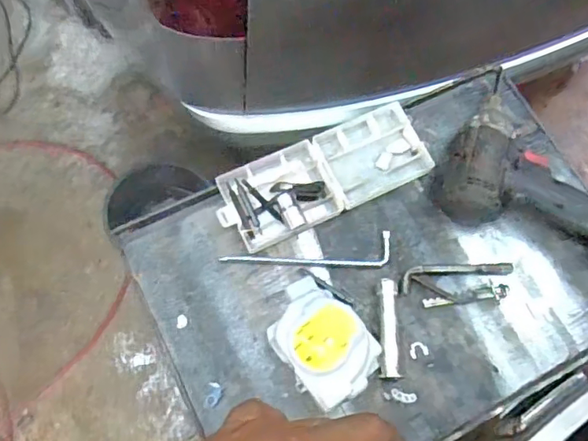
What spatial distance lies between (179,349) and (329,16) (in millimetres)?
935

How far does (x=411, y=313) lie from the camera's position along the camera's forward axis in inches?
20.89

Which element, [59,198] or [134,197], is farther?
[59,198]

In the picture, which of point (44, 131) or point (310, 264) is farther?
point (44, 131)

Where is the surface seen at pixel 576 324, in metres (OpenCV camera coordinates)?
(0.281, 0.103, 0.531)

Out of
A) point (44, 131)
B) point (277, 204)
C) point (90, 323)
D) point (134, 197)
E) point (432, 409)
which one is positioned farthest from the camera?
point (44, 131)

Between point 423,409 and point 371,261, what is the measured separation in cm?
14.7

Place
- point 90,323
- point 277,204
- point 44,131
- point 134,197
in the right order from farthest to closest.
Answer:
1. point 44,131
2. point 90,323
3. point 134,197
4. point 277,204

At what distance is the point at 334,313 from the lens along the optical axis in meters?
0.48

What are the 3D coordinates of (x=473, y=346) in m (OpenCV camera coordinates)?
(0.174, 0.122, 0.519)

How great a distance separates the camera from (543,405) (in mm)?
1048

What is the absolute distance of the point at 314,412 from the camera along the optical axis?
491mm

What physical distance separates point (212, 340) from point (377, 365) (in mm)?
157

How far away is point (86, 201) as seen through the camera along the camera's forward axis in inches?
57.05

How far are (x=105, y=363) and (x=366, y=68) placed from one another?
947mm

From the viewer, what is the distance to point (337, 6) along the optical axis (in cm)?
119.4

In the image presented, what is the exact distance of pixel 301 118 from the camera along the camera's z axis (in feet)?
3.59

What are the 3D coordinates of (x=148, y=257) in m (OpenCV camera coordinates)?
(-0.143, 0.037, 0.526)

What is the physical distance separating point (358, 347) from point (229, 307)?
13.1 cm

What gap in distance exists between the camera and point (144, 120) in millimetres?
1633

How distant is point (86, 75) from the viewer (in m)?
1.59

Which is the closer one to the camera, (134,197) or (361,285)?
(361,285)

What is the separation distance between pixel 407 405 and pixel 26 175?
1325 mm
